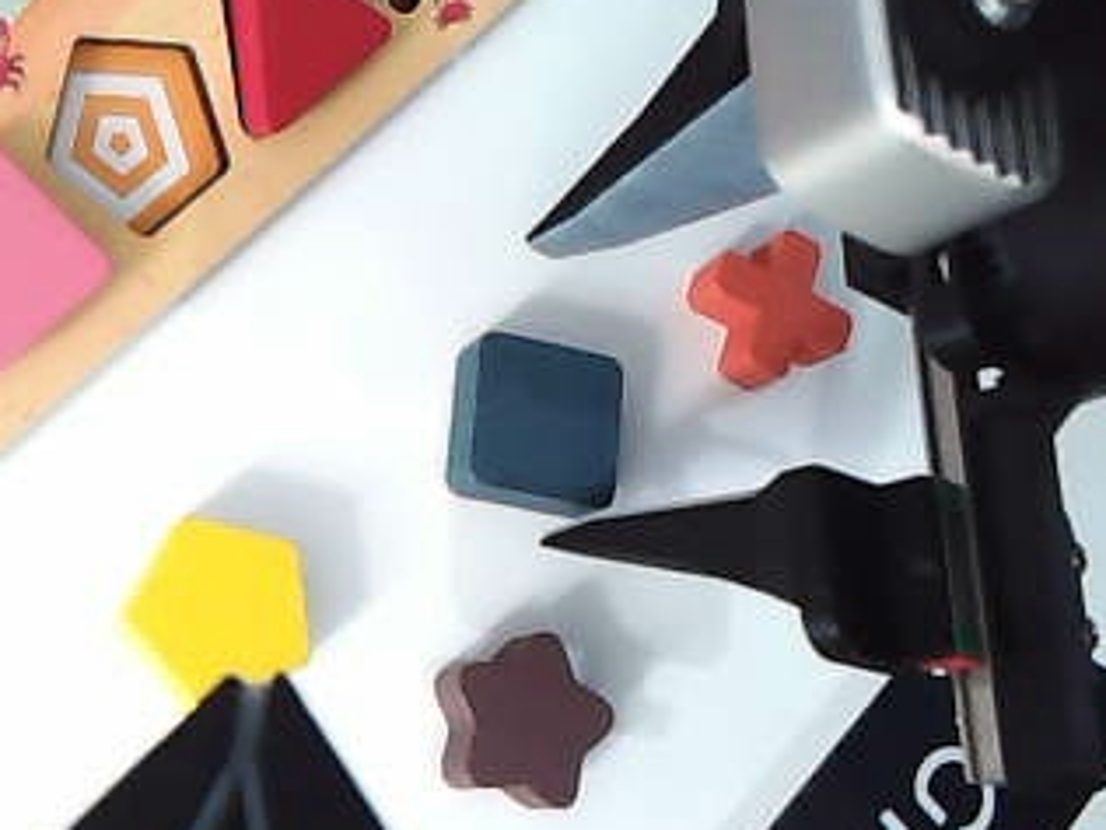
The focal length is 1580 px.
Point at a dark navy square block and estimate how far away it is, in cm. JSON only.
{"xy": [537, 404], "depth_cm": 30.3}
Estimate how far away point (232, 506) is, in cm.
29.1
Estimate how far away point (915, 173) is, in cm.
16.1
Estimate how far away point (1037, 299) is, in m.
0.226
